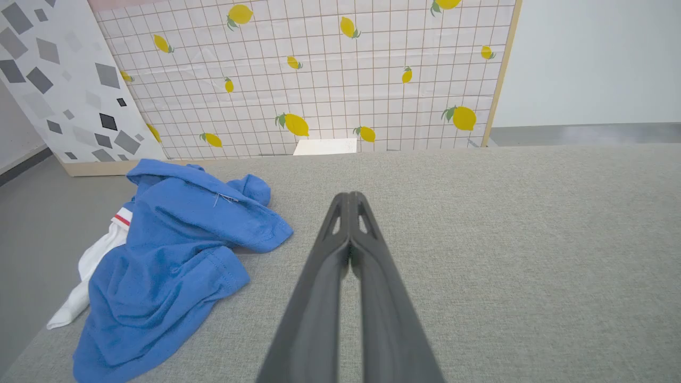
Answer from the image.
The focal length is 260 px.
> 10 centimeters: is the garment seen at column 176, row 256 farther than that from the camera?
yes
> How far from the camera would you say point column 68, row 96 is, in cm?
89.8
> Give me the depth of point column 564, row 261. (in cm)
23.4
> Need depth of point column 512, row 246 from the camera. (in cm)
25.3
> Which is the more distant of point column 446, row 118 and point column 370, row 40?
point column 446, row 118
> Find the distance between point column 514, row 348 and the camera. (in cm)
18.4
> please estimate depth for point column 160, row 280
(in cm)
22.0
